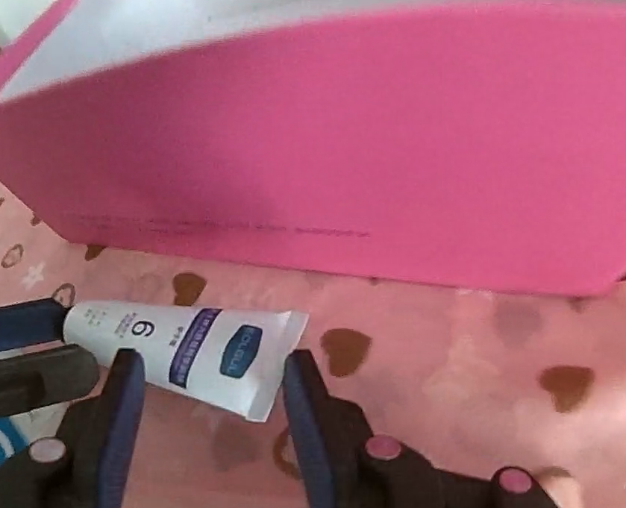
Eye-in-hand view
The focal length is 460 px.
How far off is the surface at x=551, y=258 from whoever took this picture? about 0.13m
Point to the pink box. x=378, y=153
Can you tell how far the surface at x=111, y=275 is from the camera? about 0.22m
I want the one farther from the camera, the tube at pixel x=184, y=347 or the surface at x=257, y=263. the surface at x=257, y=263
